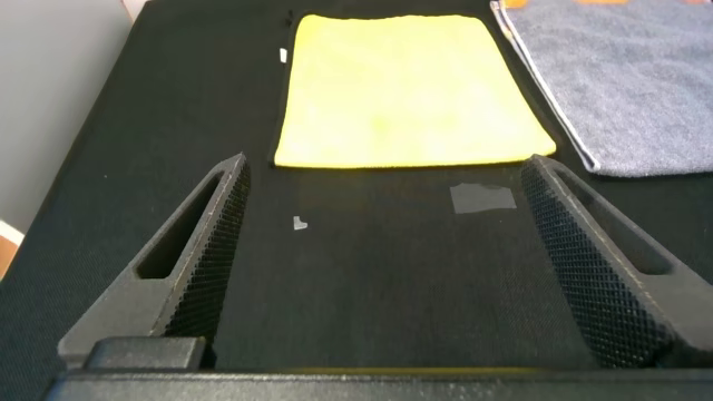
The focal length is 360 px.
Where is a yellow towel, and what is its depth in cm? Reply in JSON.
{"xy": [404, 96], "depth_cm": 43.0}
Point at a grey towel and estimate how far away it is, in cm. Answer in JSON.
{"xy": [617, 57], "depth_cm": 45.8}
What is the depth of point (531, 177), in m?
0.11
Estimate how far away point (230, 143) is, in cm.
39.6
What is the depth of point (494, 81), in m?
0.44
